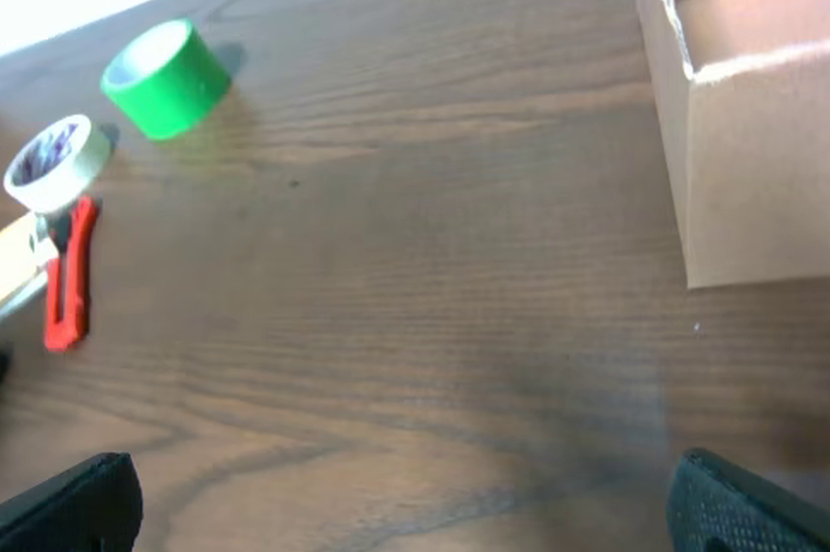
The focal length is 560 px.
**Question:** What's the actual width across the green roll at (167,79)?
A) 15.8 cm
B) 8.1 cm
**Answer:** B

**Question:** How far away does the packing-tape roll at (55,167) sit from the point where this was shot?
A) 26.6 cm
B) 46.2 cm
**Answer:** B

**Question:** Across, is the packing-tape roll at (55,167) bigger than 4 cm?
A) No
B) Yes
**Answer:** B

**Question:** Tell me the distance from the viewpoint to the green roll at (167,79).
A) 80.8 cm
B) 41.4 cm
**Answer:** B

